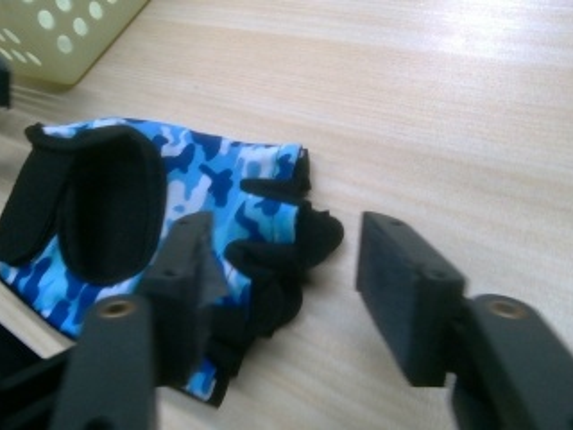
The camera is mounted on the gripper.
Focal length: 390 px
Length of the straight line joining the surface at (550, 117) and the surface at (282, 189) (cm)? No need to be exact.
~11 centimeters.
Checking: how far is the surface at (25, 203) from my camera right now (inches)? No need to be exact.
~5 inches.
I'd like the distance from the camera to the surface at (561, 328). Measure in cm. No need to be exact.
~12 centimeters.
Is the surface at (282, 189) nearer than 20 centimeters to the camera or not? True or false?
True.
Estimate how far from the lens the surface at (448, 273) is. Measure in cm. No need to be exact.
~7 centimeters.
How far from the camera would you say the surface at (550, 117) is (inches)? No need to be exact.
~6 inches.
